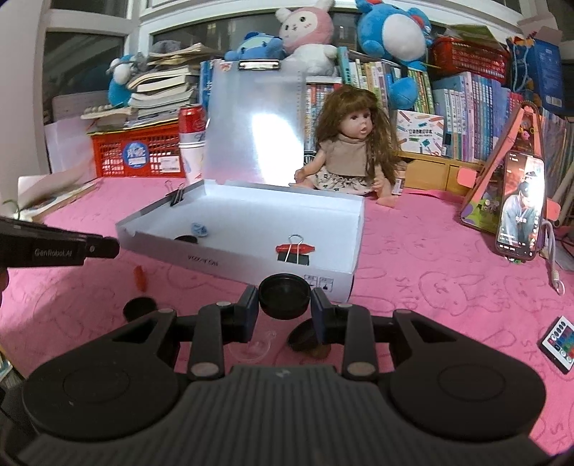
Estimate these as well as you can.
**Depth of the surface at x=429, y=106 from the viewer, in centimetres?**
Around 55 cm.

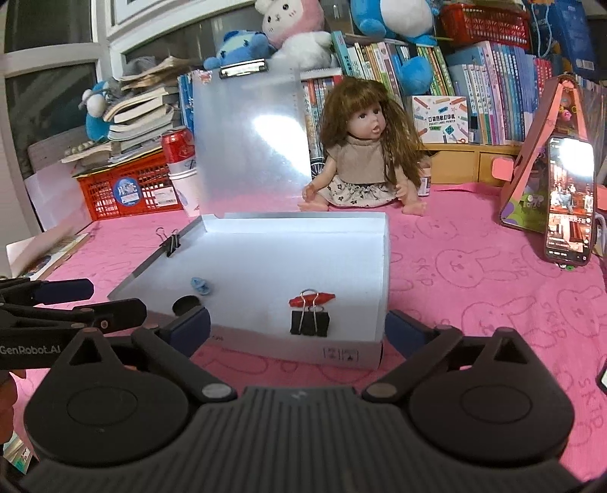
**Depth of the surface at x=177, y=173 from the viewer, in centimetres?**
Around 51 cm.

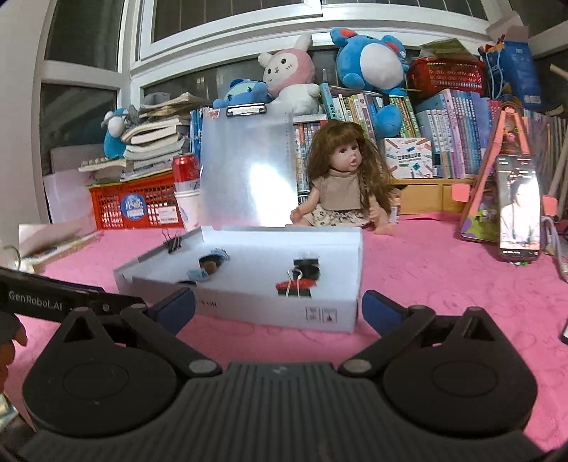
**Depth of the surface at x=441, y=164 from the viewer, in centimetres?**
Around 54 cm.

